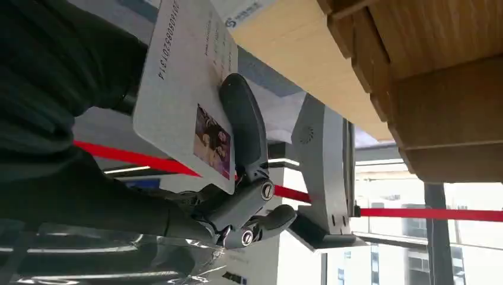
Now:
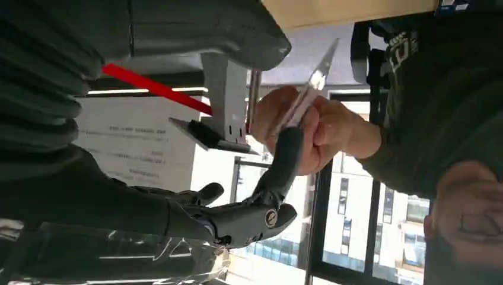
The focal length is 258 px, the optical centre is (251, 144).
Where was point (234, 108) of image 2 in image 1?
[334, 194]
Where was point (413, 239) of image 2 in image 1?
out of view
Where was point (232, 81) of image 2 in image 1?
[329, 164]
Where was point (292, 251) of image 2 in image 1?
out of view
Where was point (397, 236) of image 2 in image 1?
out of view
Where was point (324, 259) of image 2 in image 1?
out of view
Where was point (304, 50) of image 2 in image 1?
hidden
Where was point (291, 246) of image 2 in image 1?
out of view
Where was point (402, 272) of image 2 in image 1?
out of view
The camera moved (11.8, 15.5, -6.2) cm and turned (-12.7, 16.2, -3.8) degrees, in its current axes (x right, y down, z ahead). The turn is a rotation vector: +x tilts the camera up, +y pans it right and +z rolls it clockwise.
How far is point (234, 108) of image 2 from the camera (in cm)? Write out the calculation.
Match in image 1: (334, 194)
Lens distortion: small
Without the rotation = (334, 194) rotated by (12.7, -16.2, 3.8) degrees = (256, 138)
Disparity in y = 138 - 108 = 30 px
Pixels from centre = 138 - 144 = -6 px
Depth = (focal length * move down - pixels from centre * move ahead) / disparity = (258 * 15.5 - (-6) * (-6.2)) / 30 = (3999 - 37.2) / 30 = 3961.8 / 30 = 132.1 cm
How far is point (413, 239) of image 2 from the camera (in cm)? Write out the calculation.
Match in image 1: out of view, so can't triangulate
Depth ~ 274.9 cm
